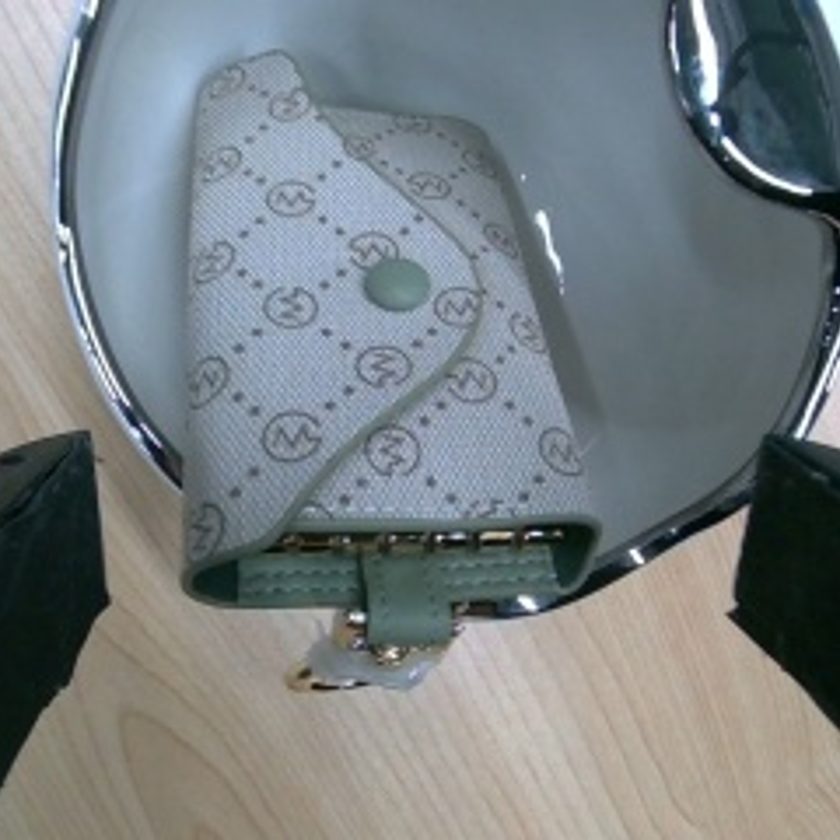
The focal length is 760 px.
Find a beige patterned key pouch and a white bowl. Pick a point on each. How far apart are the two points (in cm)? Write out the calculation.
Beige patterned key pouch: pixel (386, 498), depth ≈ 11.0 cm
White bowl: pixel (677, 113), depth ≈ 9.8 cm
Difference across the image ≈ 6.3 cm
Depth difference = 11.0 - 9.8 = 1.2 cm
Straight-line distance = √(difference across the image² + depth difference²) = √(6.3² + 1.2²) = 6.4 cm
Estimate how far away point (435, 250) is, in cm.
12.8
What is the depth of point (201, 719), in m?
0.20
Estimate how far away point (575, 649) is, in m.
0.23
